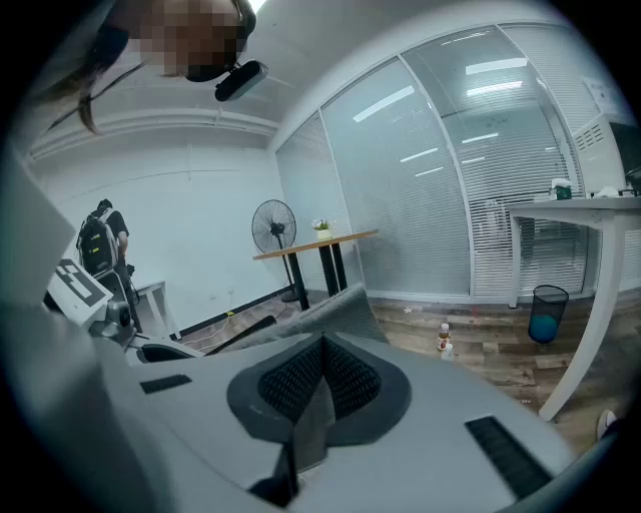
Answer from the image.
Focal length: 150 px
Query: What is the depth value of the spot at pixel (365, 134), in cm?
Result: 122.2
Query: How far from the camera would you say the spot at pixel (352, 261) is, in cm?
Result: 174.6
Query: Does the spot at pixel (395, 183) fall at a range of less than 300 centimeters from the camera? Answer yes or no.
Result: yes
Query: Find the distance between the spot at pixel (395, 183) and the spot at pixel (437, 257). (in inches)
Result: 28.9
